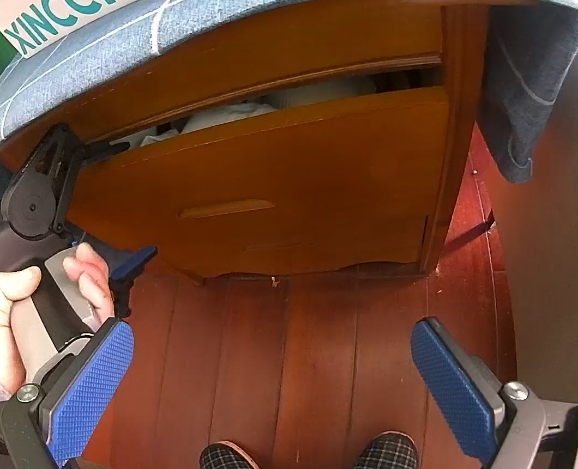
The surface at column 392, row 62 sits 17.1 cm from the camera.
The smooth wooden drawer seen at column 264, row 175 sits 26.7 cm from the camera.
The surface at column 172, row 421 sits 51.6 cm from the camera.
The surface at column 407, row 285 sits 50.9 cm from the camera.
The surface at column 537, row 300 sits 27.4 cm from the camera.
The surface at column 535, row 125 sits 14.8 cm from the camera.
